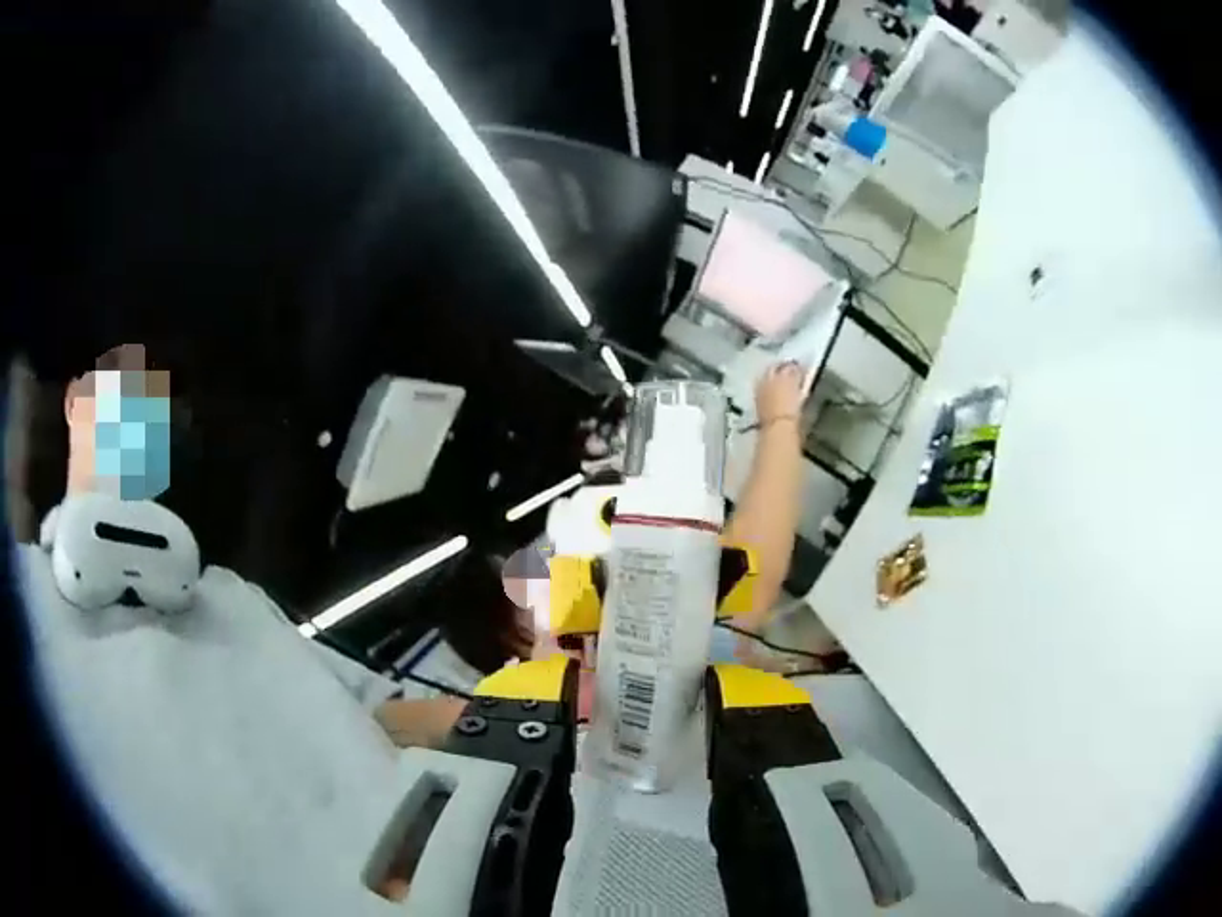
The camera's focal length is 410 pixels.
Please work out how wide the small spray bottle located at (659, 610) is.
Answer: About 2.8 cm across.
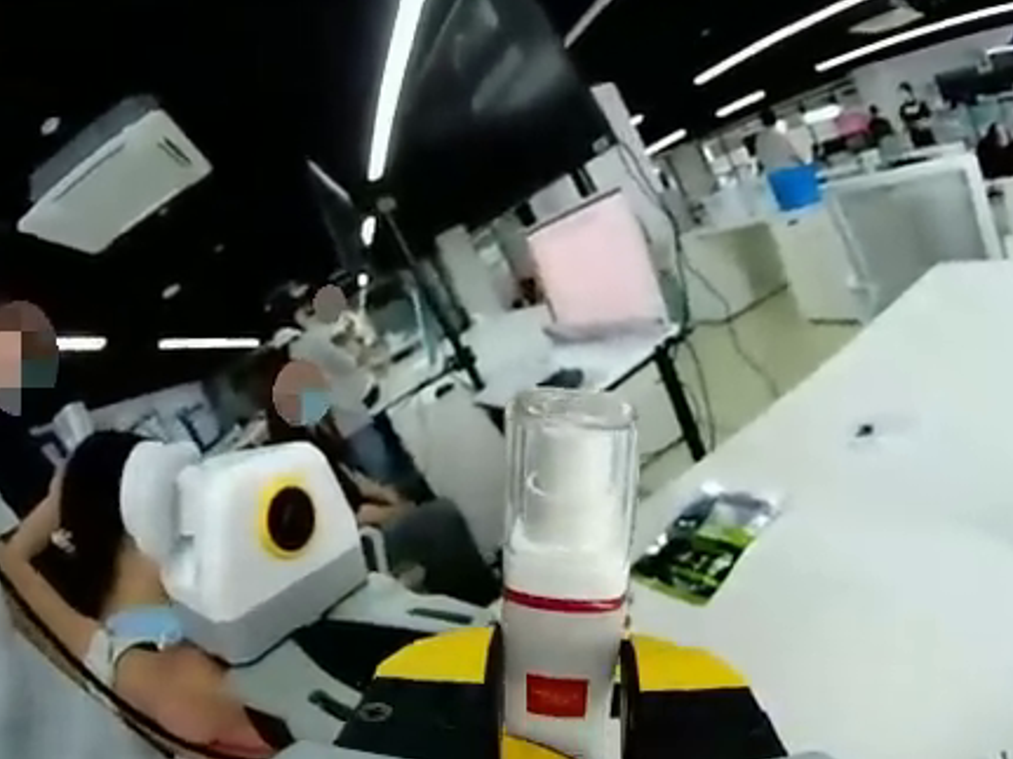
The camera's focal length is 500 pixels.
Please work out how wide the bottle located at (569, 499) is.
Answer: About 2.7 cm across.
